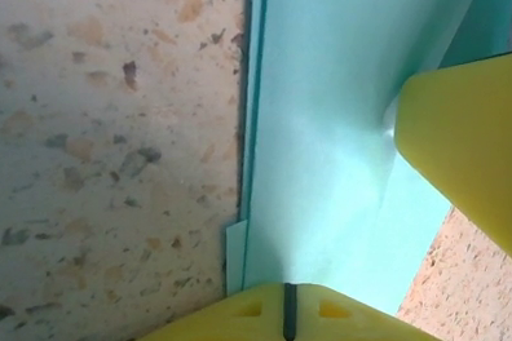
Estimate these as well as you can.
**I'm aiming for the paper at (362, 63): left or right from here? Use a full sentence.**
To line up with the paper at (362, 63), the gripper must shift right.

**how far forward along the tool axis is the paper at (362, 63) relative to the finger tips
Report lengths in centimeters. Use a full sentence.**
Along the gripper's pointing direction, the paper at (362, 63) lies ahead of the fingertips by 2.2 cm.

